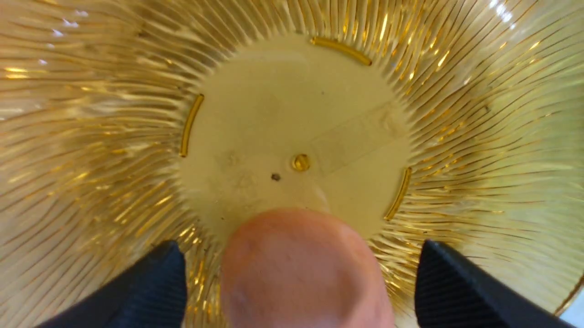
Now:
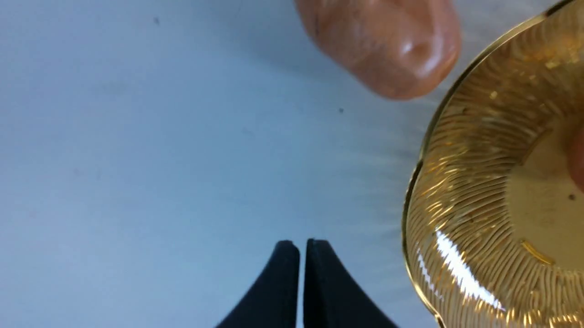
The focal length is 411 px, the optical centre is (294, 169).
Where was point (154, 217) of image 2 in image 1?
out of view
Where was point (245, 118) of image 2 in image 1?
out of view
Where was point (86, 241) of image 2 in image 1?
out of view
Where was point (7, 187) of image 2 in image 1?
out of view
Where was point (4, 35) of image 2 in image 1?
out of view
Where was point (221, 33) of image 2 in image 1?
out of view
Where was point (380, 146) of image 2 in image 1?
out of view
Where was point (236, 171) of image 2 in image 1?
out of view
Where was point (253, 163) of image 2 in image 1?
out of view
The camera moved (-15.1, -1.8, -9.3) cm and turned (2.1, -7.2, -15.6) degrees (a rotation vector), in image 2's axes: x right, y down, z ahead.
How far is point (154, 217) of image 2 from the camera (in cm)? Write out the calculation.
Same point in image 1: out of view, so can't triangulate
Estimated depth ≈ 26.8 cm
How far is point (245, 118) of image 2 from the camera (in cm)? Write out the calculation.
Same point in image 1: out of view, so can't triangulate
Estimated depth ≈ 25.6 cm
